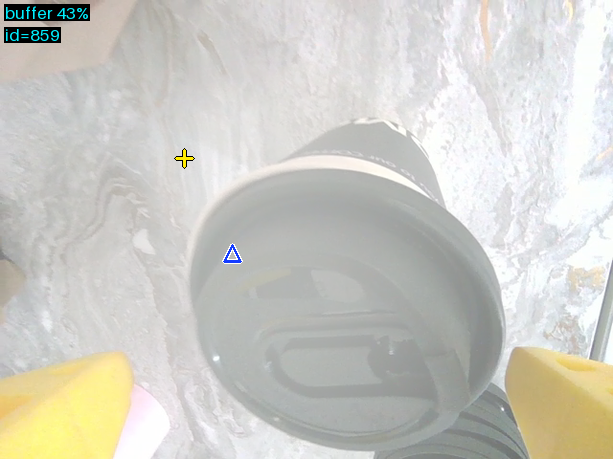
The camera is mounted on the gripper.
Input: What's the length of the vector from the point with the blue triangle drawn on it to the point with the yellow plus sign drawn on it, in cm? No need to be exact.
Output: 16
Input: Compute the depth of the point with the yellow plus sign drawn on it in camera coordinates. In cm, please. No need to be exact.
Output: 23
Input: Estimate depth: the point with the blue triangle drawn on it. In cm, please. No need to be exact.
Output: 9
